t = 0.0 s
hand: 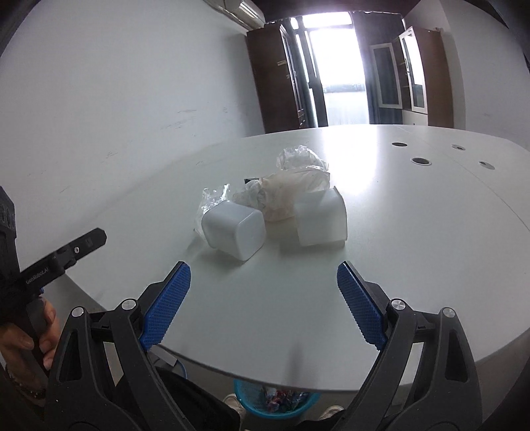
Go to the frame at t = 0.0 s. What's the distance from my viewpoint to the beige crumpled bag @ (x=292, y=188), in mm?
248
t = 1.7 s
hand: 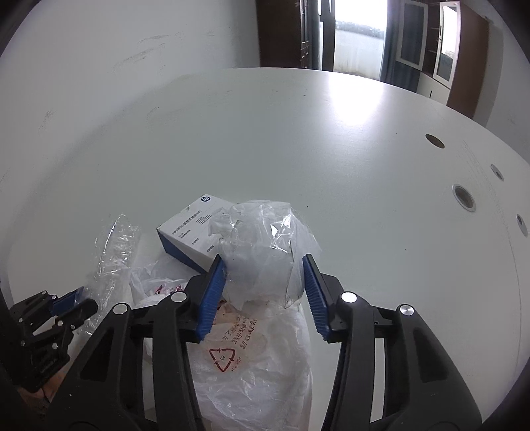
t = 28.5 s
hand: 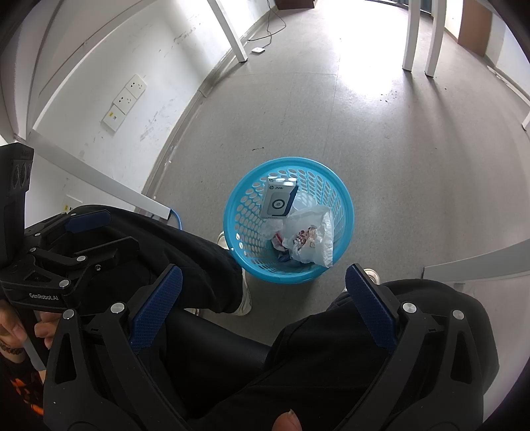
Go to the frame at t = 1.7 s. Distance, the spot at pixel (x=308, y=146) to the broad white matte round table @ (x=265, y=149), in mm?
74
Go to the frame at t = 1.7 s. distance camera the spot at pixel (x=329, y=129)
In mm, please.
362
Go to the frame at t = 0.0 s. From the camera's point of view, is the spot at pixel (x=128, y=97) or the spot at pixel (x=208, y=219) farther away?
spot at pixel (x=128, y=97)
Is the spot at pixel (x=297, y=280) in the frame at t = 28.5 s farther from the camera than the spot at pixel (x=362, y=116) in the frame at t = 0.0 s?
No
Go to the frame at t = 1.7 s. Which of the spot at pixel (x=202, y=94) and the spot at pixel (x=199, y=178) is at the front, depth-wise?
spot at pixel (x=199, y=178)
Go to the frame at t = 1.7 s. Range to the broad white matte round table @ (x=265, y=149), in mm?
328
